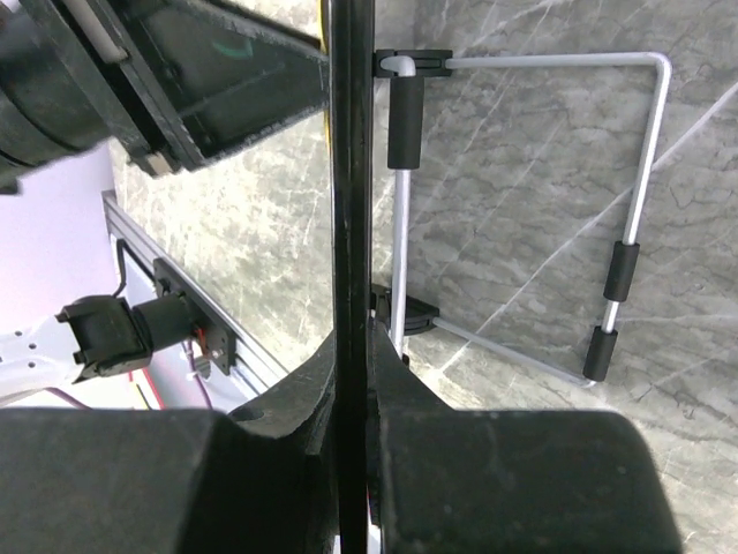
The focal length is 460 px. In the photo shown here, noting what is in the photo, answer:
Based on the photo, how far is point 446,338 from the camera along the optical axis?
29.3 centimetres

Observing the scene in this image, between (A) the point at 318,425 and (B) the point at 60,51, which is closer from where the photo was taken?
(A) the point at 318,425

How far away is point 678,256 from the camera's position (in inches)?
7.40

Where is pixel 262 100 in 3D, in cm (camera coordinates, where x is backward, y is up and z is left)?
(-19.4, 7.5, 5.0)

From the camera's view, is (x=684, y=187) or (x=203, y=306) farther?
(x=203, y=306)

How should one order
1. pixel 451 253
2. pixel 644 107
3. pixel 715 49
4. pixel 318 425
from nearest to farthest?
pixel 318 425 < pixel 715 49 < pixel 644 107 < pixel 451 253

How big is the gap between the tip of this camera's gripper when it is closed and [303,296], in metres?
0.257

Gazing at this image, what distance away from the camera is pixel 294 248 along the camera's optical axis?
0.388 m

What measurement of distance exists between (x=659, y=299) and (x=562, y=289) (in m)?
0.043

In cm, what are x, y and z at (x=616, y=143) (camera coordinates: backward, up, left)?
(-19.3, 5.6, -10.2)

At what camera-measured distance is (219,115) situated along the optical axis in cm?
19.2

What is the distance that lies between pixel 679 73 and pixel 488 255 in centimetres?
11.9

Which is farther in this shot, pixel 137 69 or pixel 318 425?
pixel 137 69

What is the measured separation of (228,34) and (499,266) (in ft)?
0.562

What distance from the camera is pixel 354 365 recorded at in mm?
86

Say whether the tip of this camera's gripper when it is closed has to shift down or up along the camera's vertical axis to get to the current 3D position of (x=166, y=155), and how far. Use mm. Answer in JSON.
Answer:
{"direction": "up", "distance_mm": 69}

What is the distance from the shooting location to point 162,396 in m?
0.811

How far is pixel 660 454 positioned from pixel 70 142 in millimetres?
310

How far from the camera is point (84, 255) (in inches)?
29.66

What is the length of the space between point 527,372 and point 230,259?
1.106 ft

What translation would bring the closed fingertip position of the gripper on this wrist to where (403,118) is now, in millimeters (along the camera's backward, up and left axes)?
(-64, 92, -17)

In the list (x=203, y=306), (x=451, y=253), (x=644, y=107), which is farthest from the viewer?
(x=203, y=306)

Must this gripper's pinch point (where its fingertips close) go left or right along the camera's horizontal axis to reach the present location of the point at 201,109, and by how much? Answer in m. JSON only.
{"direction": "left", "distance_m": 0.069}

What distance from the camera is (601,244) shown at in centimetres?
20.9

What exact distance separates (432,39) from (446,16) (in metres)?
0.013

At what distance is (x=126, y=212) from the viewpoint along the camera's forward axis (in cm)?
68.8

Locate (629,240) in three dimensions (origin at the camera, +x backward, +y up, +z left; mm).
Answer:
(-198, 15, -110)
